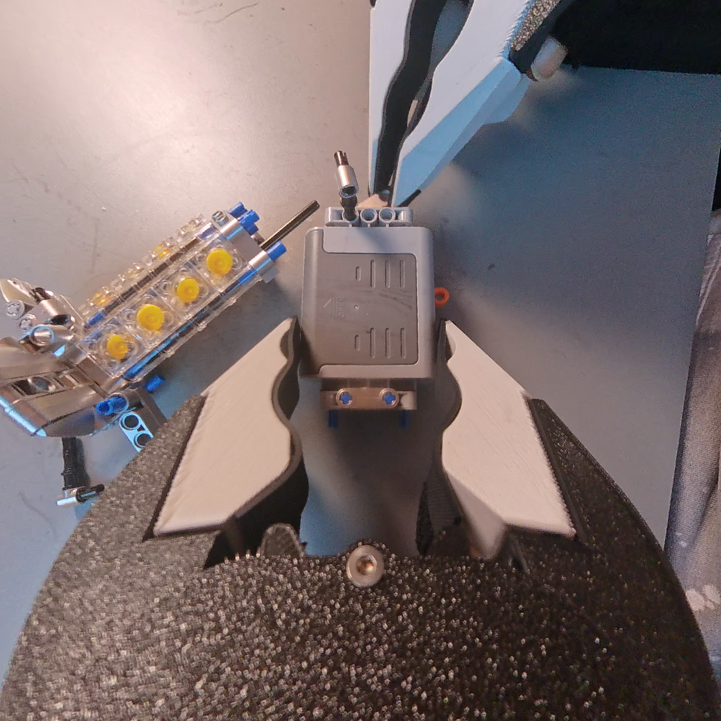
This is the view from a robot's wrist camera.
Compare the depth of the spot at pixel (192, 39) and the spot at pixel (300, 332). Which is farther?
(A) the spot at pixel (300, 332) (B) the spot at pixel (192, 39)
B
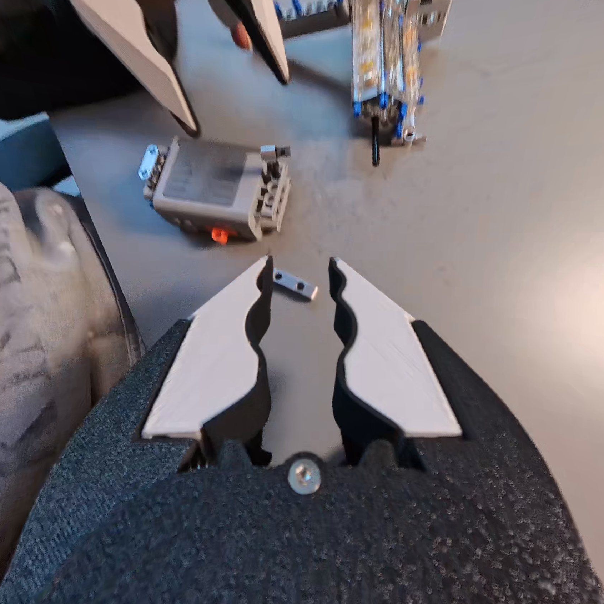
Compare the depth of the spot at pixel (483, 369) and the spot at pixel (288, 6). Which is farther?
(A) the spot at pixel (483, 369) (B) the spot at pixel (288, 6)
B
